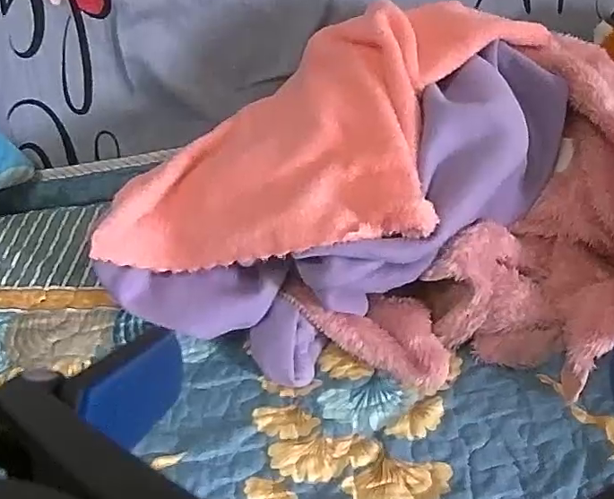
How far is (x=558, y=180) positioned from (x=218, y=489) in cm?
31.8

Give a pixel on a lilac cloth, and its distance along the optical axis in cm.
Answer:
(477,143), 42.6 cm

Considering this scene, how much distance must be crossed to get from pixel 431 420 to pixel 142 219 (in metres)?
0.243

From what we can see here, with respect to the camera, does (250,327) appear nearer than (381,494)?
No

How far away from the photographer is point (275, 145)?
1.527ft

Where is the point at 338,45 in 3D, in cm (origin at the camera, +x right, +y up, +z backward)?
(2.3, 16.1, -50.8)

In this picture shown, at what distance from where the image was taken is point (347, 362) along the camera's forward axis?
1.539 ft

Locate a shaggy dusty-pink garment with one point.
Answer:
(549, 278)

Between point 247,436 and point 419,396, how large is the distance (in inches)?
4.69

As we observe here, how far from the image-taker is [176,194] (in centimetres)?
47.7

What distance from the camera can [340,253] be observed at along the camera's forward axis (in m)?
0.412

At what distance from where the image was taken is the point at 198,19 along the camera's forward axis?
60.0cm

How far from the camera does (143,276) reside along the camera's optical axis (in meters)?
0.465

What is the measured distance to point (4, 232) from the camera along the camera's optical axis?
585mm

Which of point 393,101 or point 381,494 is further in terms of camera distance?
point 393,101

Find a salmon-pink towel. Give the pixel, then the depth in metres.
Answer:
(280, 161), 0.452 metres

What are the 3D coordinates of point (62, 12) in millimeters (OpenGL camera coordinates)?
(-245, 222, -590)

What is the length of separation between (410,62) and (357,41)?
59mm

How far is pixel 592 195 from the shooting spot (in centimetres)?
44.1

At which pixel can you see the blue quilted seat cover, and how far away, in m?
(351, 448), 0.412 m

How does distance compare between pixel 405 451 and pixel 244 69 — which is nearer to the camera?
pixel 405 451
